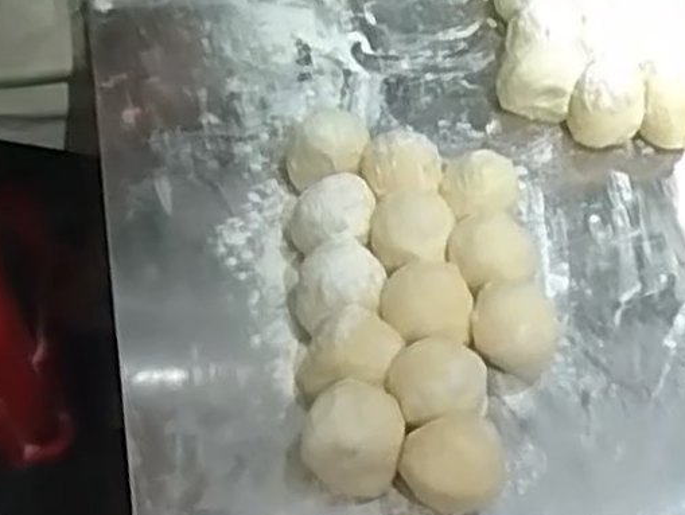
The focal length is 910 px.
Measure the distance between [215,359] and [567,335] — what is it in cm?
21.8

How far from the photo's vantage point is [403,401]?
1.621 ft

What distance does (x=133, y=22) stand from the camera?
726mm

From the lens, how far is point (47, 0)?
87.5 cm

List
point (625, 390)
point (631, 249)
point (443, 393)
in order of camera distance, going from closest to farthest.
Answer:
point (443, 393), point (625, 390), point (631, 249)

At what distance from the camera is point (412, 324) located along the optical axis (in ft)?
1.739

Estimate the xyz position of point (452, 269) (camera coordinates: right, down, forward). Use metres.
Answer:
(0.066, 0.008, 0.545)

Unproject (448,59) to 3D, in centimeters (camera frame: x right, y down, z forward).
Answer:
(8.3, -15.3, 71.5)

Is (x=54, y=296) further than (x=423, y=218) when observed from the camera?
Yes

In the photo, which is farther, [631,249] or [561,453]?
[631,249]

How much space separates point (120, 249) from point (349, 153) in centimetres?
16.0

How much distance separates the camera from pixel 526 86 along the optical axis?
2.169ft

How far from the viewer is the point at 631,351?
0.573 m

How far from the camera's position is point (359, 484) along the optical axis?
19.19 inches

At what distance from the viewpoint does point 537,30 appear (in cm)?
67.1

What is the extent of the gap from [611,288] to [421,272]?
0.140 metres

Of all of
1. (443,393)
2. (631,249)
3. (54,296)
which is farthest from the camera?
(54,296)

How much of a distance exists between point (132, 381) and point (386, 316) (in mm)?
155

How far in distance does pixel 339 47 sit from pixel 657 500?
40.3 cm

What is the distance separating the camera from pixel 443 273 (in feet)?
1.787

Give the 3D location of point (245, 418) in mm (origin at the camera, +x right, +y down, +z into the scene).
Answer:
(-56, 94, 526)

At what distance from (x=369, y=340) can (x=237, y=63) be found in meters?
0.291

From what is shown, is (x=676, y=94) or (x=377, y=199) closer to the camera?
(x=377, y=199)
